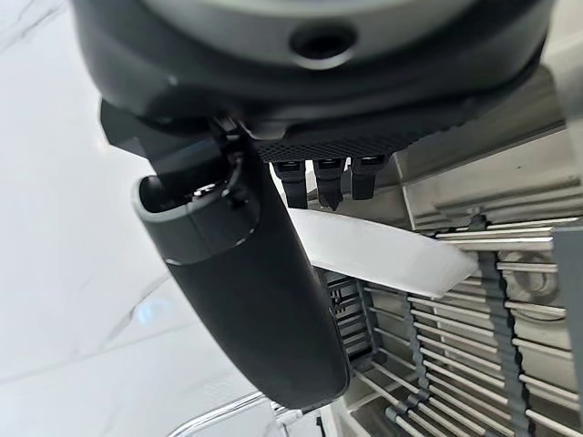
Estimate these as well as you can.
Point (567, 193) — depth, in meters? 0.173m.
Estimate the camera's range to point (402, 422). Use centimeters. 27.4cm.
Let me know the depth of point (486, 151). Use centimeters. 21.1cm.
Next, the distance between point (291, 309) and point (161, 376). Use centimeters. 48.0cm.
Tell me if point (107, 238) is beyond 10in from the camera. Yes.
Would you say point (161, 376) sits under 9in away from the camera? No.
